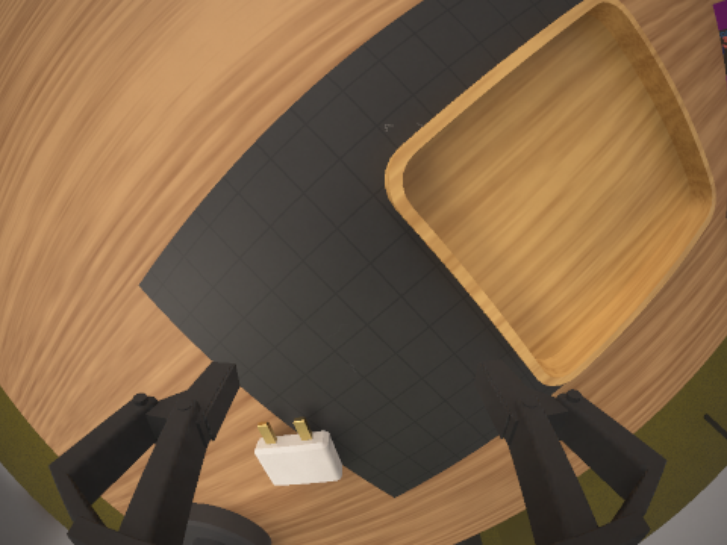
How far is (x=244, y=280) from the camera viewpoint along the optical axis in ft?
0.508

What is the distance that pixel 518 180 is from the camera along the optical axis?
0.458ft

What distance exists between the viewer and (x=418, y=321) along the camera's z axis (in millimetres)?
161

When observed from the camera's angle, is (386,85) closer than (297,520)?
Yes

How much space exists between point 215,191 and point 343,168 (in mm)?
60

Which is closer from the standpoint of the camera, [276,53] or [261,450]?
[276,53]

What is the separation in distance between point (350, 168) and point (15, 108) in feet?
0.791

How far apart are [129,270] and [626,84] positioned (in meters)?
0.289

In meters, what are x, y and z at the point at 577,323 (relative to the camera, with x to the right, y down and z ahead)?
(0.118, 0.028, 0.160)

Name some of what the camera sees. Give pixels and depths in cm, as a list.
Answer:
- charger [297, 454]: 16.8 cm
- tray [561, 186]: 14.0 cm

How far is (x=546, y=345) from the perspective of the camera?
164 millimetres

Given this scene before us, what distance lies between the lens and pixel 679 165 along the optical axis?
134 mm

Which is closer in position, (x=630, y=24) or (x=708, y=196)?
(x=630, y=24)

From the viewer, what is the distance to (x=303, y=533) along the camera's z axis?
0.219 meters

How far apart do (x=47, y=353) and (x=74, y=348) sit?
4.1 cm

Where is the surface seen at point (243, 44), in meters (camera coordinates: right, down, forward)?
(-0.055, -0.106, 0.126)

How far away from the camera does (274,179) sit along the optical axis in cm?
14.2

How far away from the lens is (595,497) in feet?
4.955
